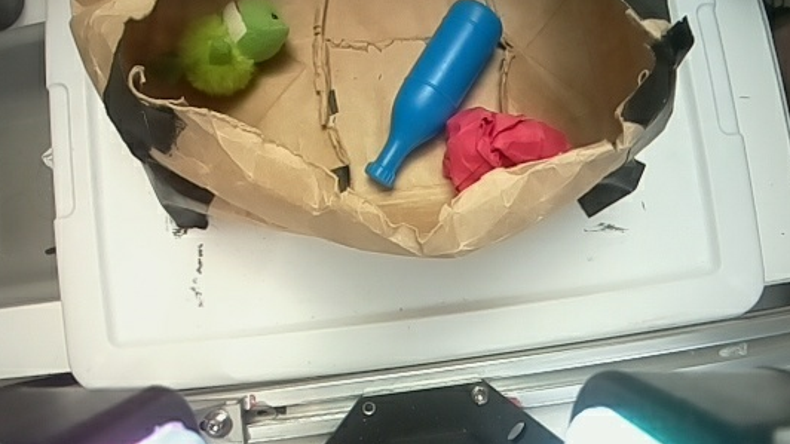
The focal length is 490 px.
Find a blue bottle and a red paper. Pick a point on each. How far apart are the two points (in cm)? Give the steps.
Blue bottle: at (459, 51), depth ≈ 26.0 cm
Red paper: at (486, 140), depth ≈ 23.9 cm
Gap in the image plane ≈ 5.3 cm
Depth gap = 26.0 - 23.9 = 2.1 cm
Total distance = √(gap in the image plane² + depth gap²) = √(5.3² + 2.1²) = 5.7 cm
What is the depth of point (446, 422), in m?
0.262
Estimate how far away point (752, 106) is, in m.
0.282
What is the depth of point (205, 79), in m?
0.261
